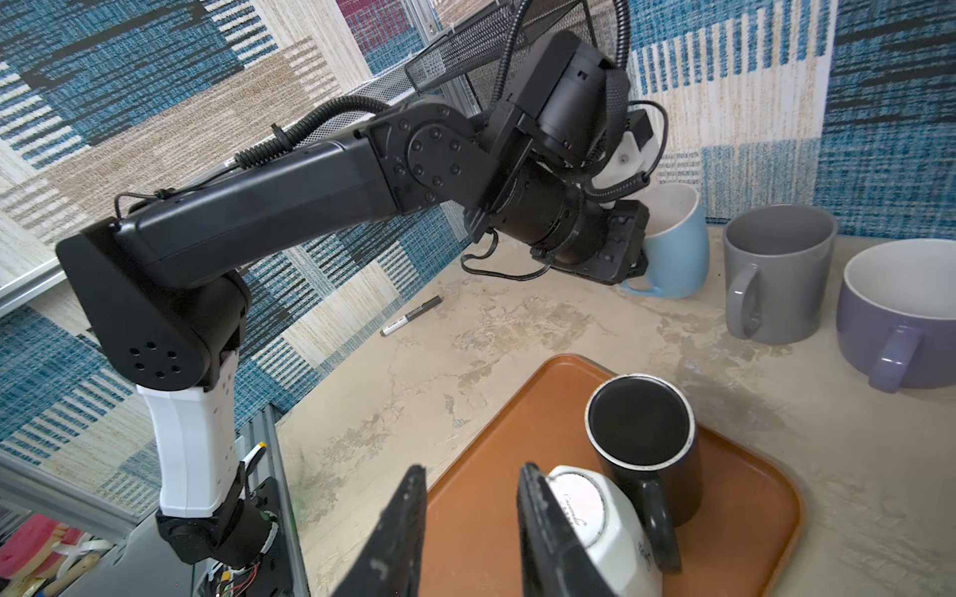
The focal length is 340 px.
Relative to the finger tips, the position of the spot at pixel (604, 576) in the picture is lower.
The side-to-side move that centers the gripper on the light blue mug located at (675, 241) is 8 in right.
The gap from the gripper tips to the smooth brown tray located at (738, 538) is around 12 in.
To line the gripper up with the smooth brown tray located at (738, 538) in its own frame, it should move 8 in right and 7 in down.
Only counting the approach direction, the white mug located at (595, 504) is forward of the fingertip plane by 3 in.
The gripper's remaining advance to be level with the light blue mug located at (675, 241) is 10 in.
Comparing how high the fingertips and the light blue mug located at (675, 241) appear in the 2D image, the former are lower.
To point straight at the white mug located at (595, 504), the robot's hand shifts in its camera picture down.
